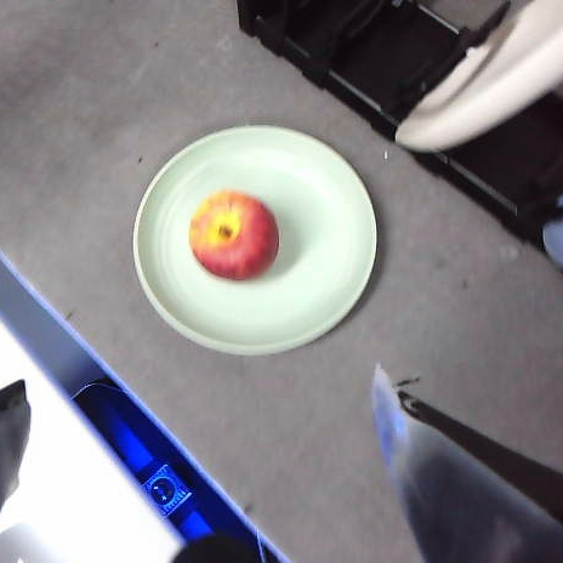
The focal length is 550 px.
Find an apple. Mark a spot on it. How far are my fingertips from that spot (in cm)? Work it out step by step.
Where the fingertips would meet: pixel (205, 395), depth ≈ 13.4 cm
Apple: pixel (233, 233), depth ≈ 40.5 cm
Forward = object depth - fingertip depth = 40.5 - 13.4 = 27.1 cm
Right of the fingertips ≈ 2.0 cm
Down from the fingertips ≈ -6.8 cm
Distance = sqrt(forward^2 + right^2 + down^2) = sqrt(27.1^2 + 2.0^2 + (-6.8)^2) = 28.0 cm
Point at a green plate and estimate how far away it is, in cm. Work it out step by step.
Pixel: (276, 312)
Edge pixels: (134, 240), (375, 240)
Span in the image = 375 - 134 = 241 px
Actual span ≈ 19.8 cm
Distance = focal length * actual span / span in the image = 550 * 19.8 / 241 = 45.2 cm
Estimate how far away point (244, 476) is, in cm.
42.5
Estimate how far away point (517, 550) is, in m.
0.084
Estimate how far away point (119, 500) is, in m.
0.431
